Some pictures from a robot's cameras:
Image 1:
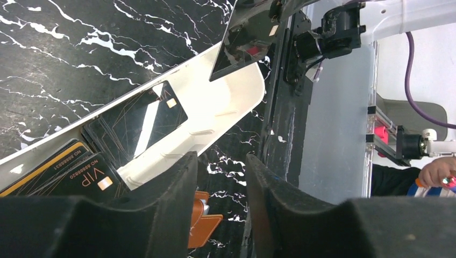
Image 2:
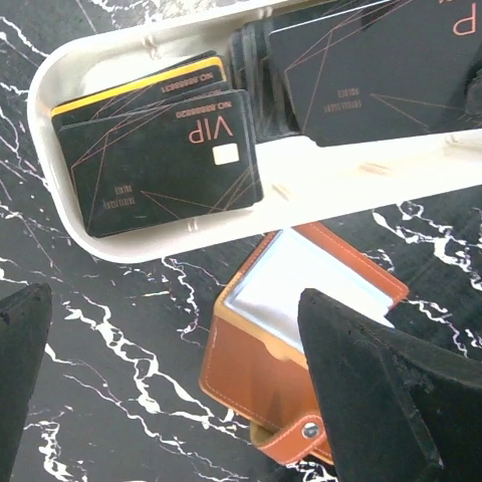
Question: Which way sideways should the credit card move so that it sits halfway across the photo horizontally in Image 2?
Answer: right

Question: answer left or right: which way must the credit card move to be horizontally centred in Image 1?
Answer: right

